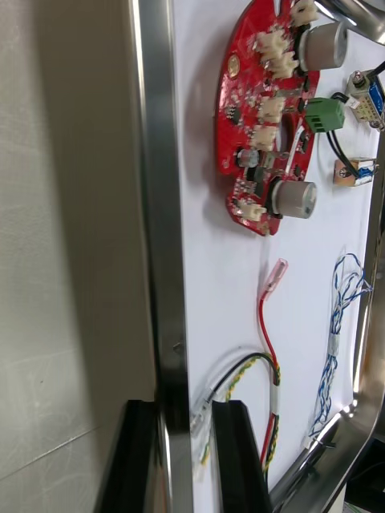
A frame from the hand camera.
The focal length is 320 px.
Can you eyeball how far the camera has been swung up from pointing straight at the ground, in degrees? 43
